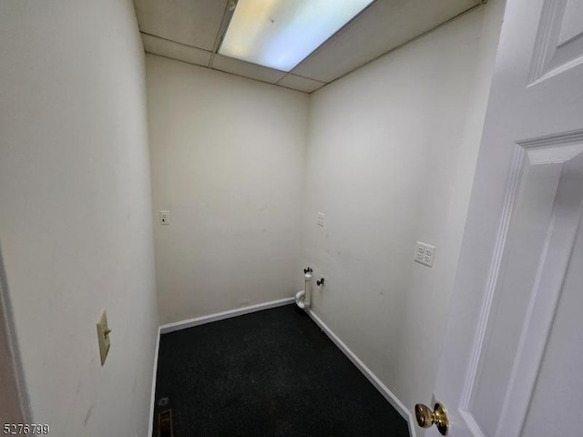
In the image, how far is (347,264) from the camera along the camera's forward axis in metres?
1.97

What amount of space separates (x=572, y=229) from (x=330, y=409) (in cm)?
175

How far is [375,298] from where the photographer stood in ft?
5.64

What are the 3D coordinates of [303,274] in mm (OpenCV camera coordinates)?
(144, 657, 2658)

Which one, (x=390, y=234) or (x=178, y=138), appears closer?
(x=390, y=234)

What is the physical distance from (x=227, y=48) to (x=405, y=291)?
2.10 m

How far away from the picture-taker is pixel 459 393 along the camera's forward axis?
582mm

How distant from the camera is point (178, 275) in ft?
7.11

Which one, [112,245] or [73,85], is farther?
[112,245]

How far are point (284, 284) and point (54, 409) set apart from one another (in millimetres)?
2430

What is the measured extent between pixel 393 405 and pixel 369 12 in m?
2.44

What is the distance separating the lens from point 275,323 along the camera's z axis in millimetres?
2406

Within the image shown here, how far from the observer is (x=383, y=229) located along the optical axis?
1626mm

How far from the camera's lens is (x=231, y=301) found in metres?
2.46

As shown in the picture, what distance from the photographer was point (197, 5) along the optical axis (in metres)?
1.22

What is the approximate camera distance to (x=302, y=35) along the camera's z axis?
56.8 inches

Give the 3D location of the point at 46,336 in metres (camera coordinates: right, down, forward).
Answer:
(-0.38, 0.18, 0.35)

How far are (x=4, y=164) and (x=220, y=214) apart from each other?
2.00 meters

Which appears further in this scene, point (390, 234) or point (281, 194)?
point (281, 194)

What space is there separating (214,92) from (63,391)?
84.8 inches

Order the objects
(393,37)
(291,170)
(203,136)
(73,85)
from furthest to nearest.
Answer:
1. (291,170)
2. (203,136)
3. (393,37)
4. (73,85)

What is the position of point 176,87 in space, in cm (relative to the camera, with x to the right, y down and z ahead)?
(-95, -108, 187)

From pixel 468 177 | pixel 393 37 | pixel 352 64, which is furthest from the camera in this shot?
pixel 352 64
